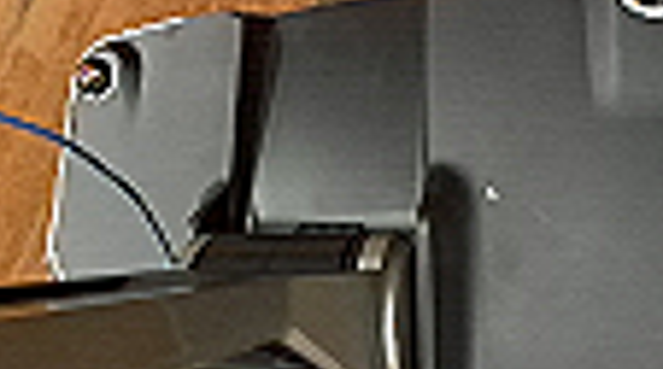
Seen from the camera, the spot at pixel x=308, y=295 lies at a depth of 28.1 cm.
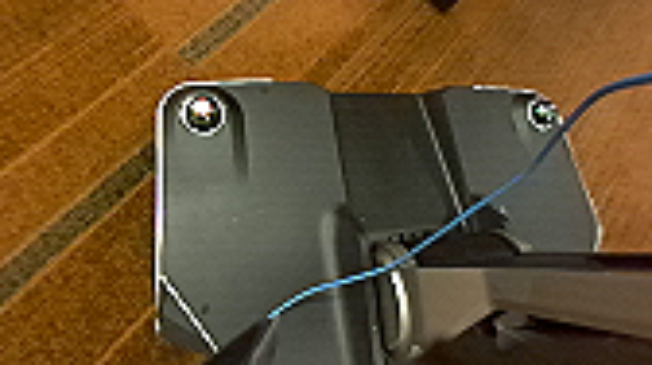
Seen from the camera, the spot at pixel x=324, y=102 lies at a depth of 49.7 cm.
